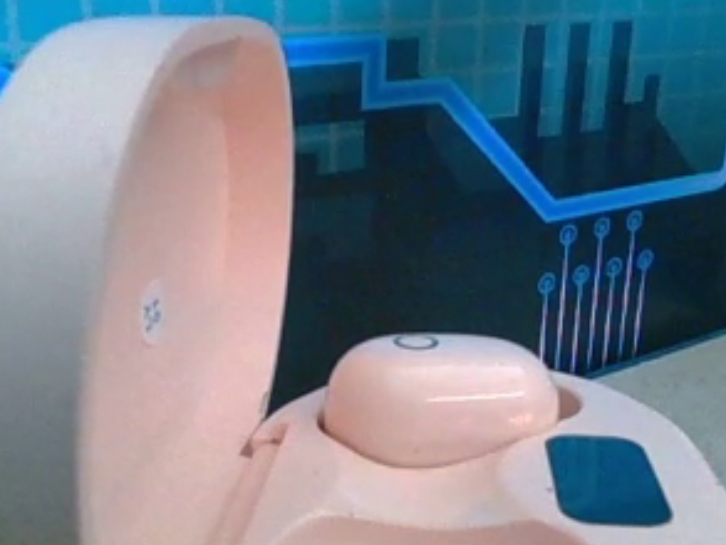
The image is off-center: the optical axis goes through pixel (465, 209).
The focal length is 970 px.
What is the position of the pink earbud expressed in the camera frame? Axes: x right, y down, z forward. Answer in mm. (-4, 15, 78)
